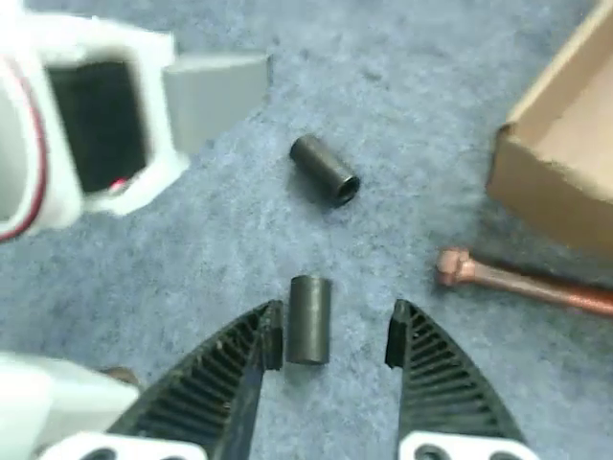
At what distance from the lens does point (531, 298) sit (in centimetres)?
16.8

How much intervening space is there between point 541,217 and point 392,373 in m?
0.085

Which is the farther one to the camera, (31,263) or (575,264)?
(31,263)

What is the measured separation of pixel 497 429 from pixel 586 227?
10.3cm

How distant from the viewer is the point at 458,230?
0.185m

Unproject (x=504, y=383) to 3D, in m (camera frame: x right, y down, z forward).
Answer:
(0.068, 0.056, 0.159)

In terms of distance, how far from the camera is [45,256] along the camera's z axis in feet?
0.737

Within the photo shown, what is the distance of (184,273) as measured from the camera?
0.205 metres

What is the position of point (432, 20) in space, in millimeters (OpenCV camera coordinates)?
(62, -113, 234)

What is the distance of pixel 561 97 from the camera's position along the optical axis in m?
0.173

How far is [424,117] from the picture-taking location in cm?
21.1

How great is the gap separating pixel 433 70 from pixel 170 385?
196mm

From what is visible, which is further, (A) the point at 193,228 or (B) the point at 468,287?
(A) the point at 193,228

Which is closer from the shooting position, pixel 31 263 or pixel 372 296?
pixel 372 296

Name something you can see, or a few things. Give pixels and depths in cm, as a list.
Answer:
- copper bolt (521,284): 16.3 cm
- black sleeve (308,320): 16.9 cm

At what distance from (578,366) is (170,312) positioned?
168mm

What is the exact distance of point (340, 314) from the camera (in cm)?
18.2

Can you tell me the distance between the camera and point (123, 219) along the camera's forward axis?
0.736ft
